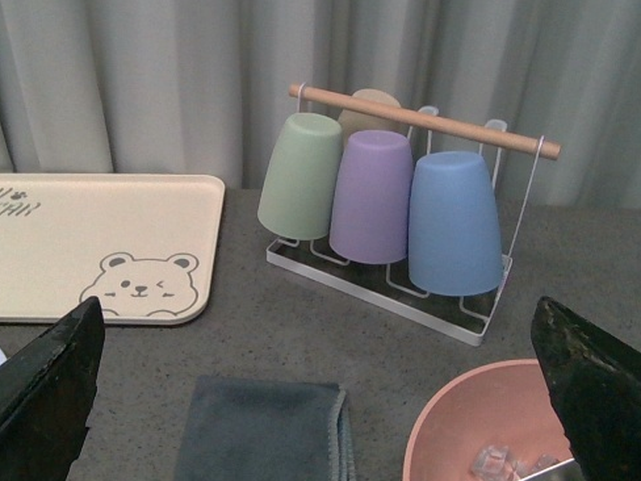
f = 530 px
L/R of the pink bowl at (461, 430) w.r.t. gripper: right
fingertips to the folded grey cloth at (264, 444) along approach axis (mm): 156
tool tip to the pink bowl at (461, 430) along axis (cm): 12.5
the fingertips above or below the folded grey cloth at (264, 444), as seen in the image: above
